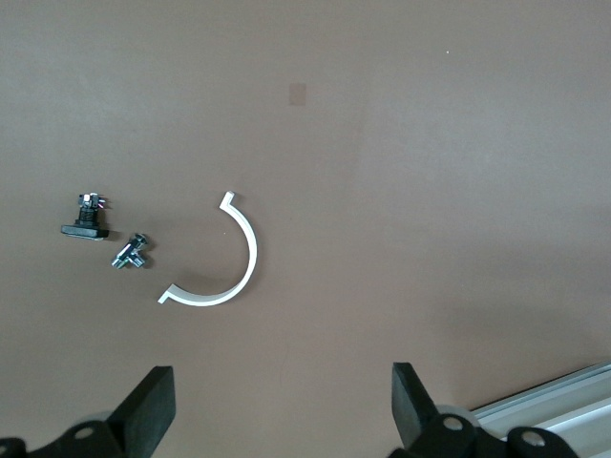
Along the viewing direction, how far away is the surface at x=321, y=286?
Approx. 0.562 m.
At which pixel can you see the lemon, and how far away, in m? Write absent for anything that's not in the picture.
absent
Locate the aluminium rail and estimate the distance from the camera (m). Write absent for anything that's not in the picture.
x=554, y=405, 0.568 m
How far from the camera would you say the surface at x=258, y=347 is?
Approx. 0.578 m.
